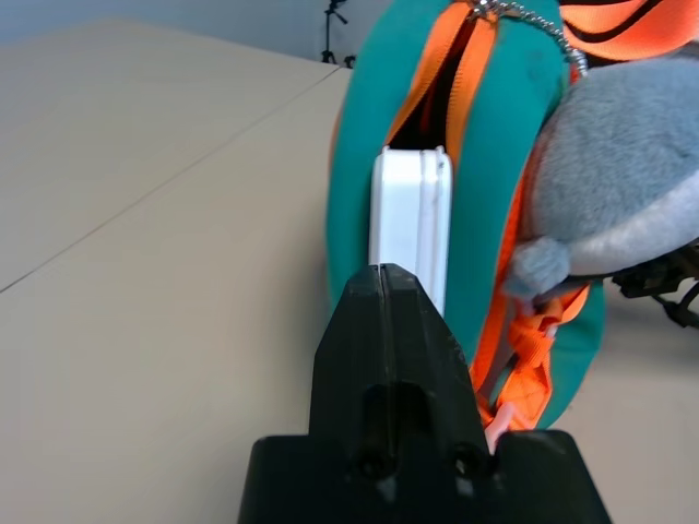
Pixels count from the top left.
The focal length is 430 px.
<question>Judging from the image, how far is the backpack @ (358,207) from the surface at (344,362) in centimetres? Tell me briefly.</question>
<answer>About 12.0cm, straight-line.</answer>
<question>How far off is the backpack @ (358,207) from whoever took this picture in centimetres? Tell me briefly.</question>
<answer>It's roughly 19.7cm from the lens.</answer>
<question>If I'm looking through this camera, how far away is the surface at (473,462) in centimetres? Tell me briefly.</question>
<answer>Around 6.5cm.</answer>
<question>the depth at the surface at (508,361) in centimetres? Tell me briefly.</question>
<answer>Its depth is about 24.1cm.</answer>
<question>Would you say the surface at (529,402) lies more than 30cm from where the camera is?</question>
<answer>Nope.</answer>
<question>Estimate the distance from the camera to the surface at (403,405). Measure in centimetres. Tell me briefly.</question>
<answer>7.4cm.</answer>
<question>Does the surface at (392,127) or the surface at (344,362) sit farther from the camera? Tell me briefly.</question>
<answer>The surface at (392,127) is further away.</answer>
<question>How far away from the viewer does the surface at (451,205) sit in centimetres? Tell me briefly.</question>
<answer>Depth: 18.1cm.</answer>
